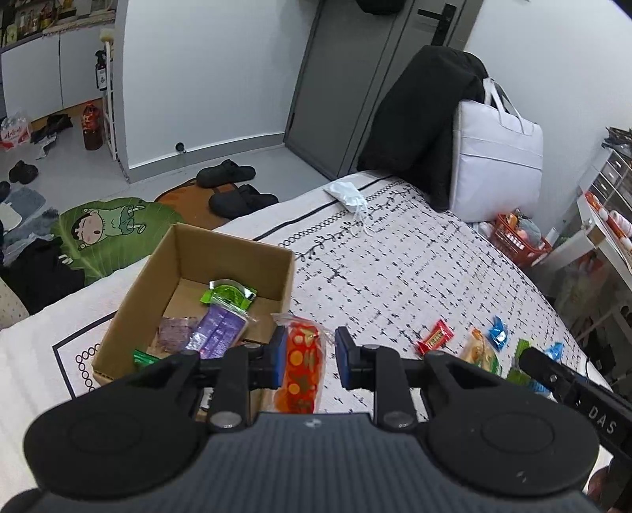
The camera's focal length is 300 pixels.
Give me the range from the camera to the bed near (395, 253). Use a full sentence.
From where the picture was taken, the bed near (395, 253) is about 51 centimeters away.
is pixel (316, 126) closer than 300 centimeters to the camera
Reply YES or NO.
YES.
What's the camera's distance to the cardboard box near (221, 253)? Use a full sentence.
The estimated depth of the cardboard box near (221, 253) from the camera is 35 centimeters.
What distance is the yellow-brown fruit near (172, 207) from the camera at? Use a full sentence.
I can't answer that: there isn't a yellow-brown fruit in the photo.
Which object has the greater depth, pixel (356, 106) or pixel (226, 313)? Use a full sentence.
In this photo, of pixel (356, 106) and pixel (226, 313), the more distant one is pixel (356, 106).
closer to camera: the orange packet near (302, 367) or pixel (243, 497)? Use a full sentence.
Depth-wise, of the orange packet near (302, 367) and pixel (243, 497), the nearer is pixel (243, 497).
